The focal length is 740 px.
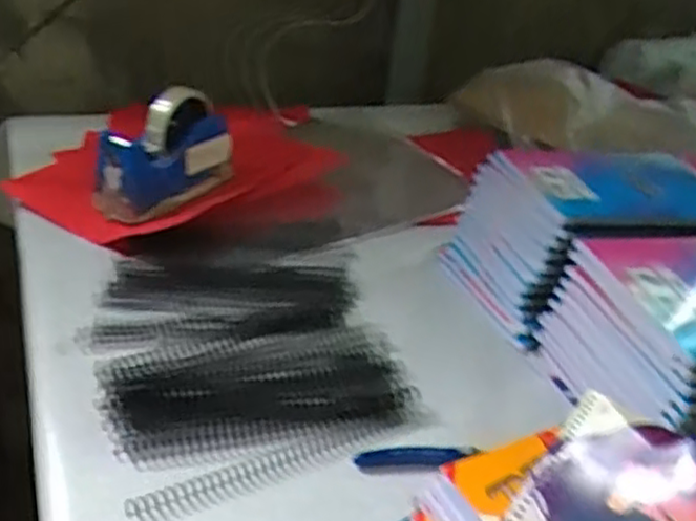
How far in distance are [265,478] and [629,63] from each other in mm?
1055

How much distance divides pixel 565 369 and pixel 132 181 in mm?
446

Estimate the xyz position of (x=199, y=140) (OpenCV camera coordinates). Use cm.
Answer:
(-16.1, -13.0, 80.7)

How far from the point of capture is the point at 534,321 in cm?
65.5

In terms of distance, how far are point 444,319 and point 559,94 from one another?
430 millimetres

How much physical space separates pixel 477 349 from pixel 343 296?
0.131m

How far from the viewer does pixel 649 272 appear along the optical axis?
0.569 m

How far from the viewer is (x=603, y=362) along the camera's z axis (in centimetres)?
58.5

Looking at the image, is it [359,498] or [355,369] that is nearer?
[359,498]

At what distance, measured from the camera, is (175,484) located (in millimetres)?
475

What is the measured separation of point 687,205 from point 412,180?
41.2 centimetres

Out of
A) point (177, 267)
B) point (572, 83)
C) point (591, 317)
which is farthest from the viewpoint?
point (572, 83)

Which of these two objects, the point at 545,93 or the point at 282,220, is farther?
the point at 545,93

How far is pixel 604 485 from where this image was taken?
434 millimetres

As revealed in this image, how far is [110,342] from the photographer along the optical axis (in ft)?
1.927

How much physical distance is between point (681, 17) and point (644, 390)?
3.391 ft

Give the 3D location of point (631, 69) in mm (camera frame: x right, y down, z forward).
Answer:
(486, -327, 1267)

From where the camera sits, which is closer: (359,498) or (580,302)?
(359,498)

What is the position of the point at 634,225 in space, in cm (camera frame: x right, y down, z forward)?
(24.9, -3.0, 64.4)

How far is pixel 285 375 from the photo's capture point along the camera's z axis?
0.580 m

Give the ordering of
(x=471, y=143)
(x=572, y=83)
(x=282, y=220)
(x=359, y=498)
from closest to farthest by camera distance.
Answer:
(x=359, y=498) < (x=282, y=220) < (x=572, y=83) < (x=471, y=143)

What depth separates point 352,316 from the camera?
2.189ft

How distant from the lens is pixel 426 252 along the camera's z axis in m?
0.791
